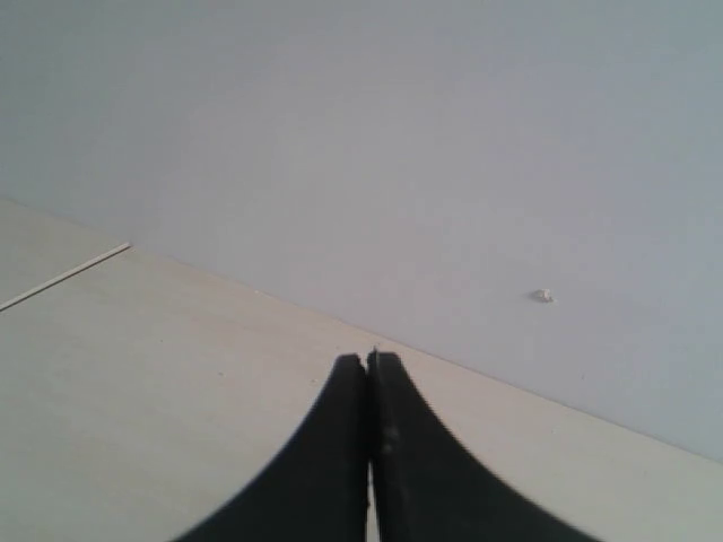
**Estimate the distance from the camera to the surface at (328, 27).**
58.9 cm

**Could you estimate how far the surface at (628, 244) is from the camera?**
61.9 cm

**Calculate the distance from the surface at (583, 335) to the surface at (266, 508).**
66.2 cm

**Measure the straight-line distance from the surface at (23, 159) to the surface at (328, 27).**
42.9 cm

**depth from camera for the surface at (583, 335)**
66.2 cm

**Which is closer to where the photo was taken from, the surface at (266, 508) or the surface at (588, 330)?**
the surface at (266, 508)

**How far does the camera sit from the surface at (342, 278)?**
68.9 cm

